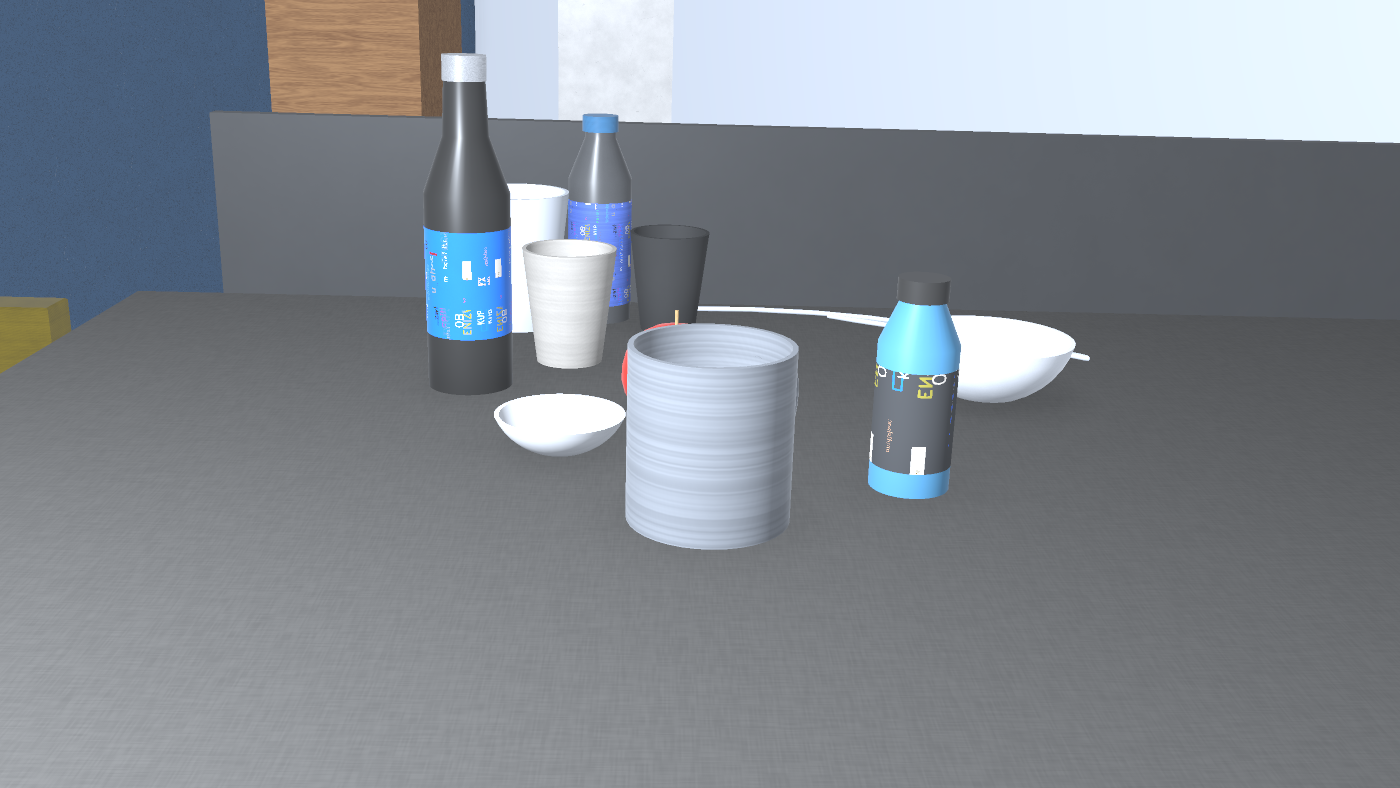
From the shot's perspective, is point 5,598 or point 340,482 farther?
point 340,482

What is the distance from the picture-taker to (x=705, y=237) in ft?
3.603

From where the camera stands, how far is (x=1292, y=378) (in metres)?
1.044

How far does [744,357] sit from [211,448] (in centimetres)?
33.7

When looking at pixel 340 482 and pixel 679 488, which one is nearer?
pixel 679 488

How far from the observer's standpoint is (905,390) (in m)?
0.759

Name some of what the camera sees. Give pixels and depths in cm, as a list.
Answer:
- bowl (559,420): 86.9 cm

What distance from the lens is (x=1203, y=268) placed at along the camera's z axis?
4.920 ft

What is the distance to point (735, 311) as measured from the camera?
1.197 meters

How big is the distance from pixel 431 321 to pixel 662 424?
30.8 cm

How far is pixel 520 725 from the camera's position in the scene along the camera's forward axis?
53.2 cm

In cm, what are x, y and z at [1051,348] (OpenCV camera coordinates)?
(26.1, -3.4, 99.3)

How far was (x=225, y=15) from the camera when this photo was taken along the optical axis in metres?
4.055

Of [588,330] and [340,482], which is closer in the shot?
[340,482]

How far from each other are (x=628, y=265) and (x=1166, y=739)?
70.2 centimetres

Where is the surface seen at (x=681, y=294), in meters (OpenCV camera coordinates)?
(-0.015, -0.082, 1.101)

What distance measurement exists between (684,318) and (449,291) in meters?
0.251

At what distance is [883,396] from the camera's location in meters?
0.770
